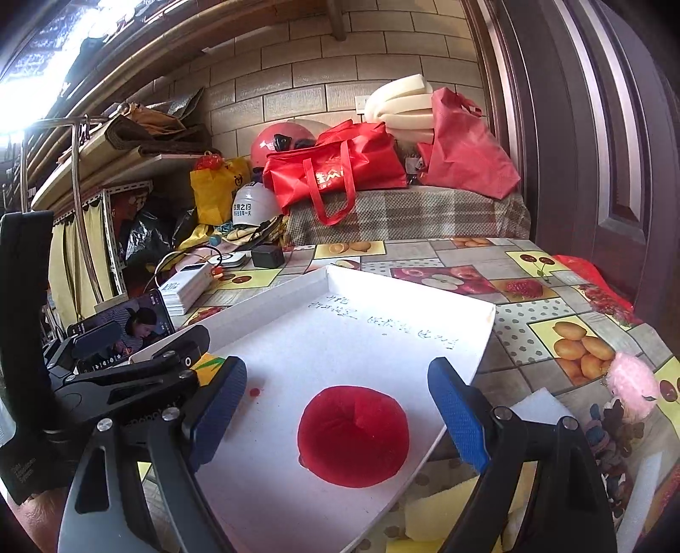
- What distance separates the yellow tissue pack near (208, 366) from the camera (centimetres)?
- 20.6 cm
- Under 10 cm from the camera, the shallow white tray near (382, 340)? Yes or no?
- No
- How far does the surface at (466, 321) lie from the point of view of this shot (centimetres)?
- 26.4 cm
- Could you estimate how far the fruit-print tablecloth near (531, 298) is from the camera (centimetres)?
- 31.4 cm
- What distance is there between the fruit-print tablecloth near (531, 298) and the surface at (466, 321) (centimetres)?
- 15.8 cm
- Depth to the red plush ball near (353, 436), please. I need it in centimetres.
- 12.2 cm
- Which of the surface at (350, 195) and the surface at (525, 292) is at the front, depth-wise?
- The surface at (525, 292)
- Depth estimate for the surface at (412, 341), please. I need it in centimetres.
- 27.0 cm
